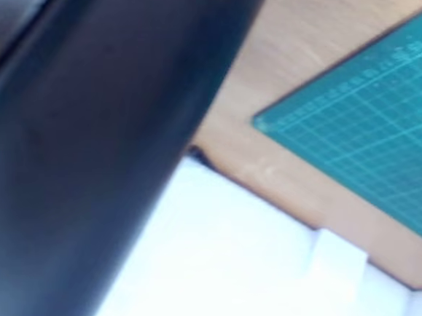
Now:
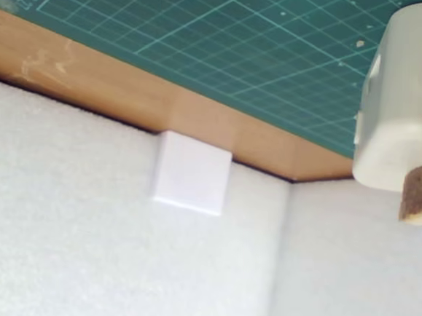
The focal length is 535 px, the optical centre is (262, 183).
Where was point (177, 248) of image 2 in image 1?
out of view
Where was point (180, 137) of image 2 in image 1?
[331, 234]
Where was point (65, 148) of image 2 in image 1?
[255, 227]
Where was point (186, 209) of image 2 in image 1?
[328, 290]
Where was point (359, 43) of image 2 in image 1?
out of view
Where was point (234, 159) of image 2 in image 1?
[369, 260]
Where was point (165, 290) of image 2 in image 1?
out of view
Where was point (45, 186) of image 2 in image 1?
[238, 251]
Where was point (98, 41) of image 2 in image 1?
[306, 153]
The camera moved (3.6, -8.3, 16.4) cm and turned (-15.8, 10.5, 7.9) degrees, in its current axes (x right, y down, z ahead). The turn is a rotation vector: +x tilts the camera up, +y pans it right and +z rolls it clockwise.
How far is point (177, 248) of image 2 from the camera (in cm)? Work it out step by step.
Match in image 1: out of view, so can't triangulate
Depth ≈ 51.1 cm
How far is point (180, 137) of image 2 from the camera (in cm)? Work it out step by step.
Match in image 1: (331, 234)
Lens distortion: small
With the camera's turn undone = (331, 234) rotated by (15.8, -10.5, -7.9) degrees = (229, 82)
Shift in y = 82 − 137 = -55 px
Pixels from centre = 82 − 183 = -101 px
Depth = (focal length × move down − pixels from centre × move ahead) / shift = (535 × (-8.3) − (-101) × 16.4) / (-55) = (-4440.5 − (-1656.4)) / (-55) = -2784.1 / (-55) = 50.6 cm
